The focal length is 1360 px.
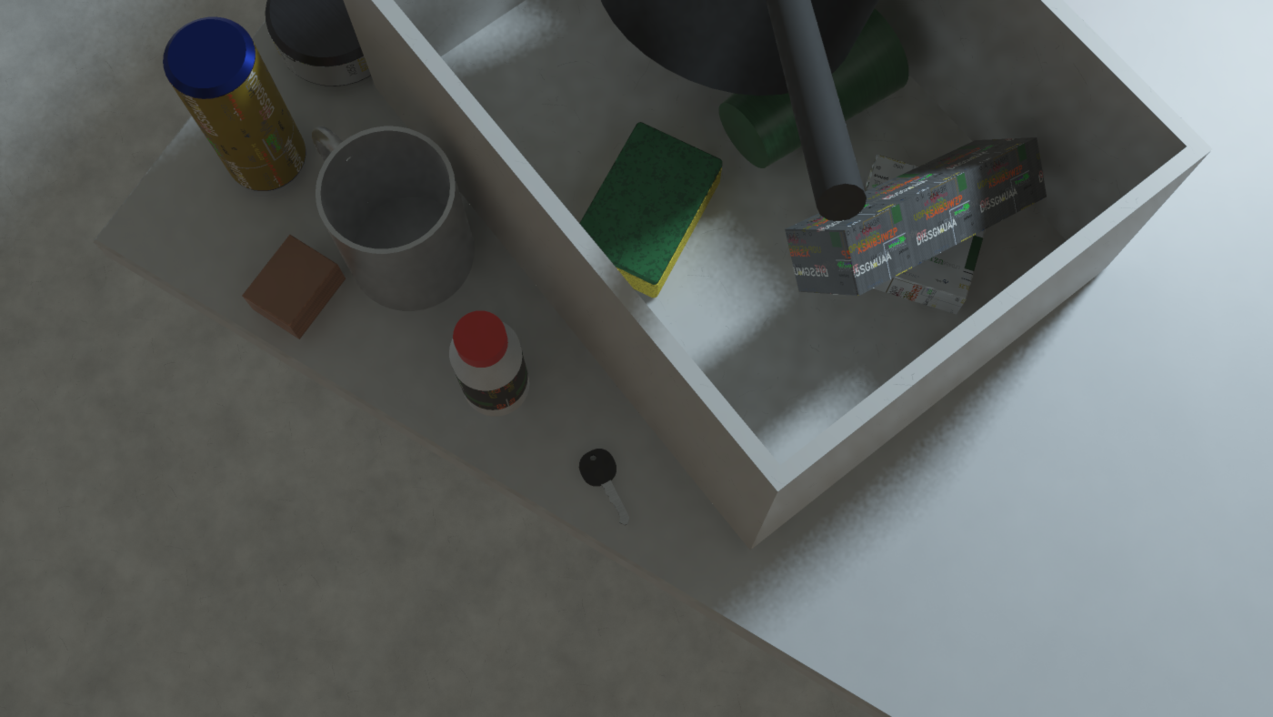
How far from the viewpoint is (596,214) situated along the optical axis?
856 millimetres

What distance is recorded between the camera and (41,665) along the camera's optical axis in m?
1.557

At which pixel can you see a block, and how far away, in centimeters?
(294, 287), 84.8 centimeters

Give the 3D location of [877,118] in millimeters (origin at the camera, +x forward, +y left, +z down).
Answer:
(910, -161, -161)

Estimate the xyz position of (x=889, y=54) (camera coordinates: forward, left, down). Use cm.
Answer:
(85.5, -16.0, -19.2)

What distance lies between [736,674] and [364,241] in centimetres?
85.3

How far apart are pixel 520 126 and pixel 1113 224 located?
0.393 metres

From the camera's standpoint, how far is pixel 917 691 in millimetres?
800

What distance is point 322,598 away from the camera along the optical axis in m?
1.580

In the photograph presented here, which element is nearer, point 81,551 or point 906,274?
point 906,274

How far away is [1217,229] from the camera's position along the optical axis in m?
0.889

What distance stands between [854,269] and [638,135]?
0.683 feet

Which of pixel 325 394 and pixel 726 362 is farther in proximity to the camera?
pixel 325 394

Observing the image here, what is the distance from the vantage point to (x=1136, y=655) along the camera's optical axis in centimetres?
80.6

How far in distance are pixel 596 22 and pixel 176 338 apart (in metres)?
0.942

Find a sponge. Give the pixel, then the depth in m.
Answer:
(651, 205), 0.858 m

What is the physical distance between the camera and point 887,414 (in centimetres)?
71.4

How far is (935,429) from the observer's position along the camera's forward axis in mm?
848

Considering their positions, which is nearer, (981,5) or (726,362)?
(981,5)
